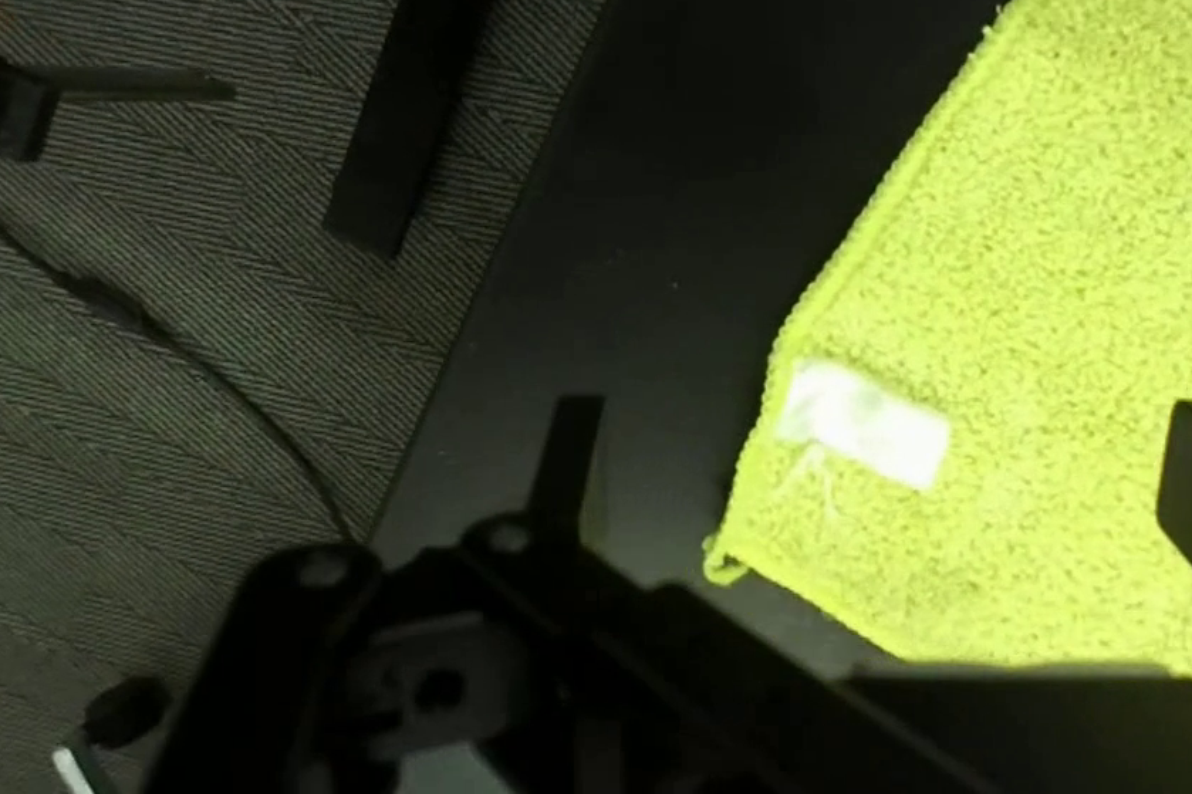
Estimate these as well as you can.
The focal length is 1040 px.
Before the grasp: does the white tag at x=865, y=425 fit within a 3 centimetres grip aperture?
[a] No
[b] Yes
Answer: [b] Yes
